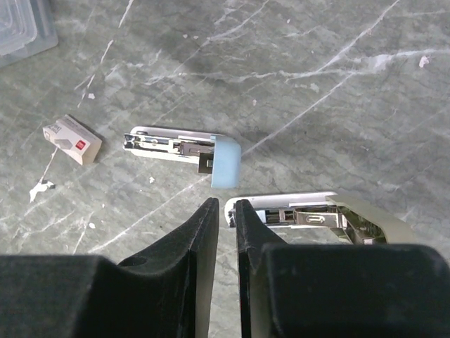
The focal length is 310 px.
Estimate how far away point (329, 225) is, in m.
0.229
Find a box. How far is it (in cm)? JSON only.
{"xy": [66, 133], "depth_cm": 31.4}
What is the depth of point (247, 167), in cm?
28.8
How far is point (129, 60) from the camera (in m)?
0.309
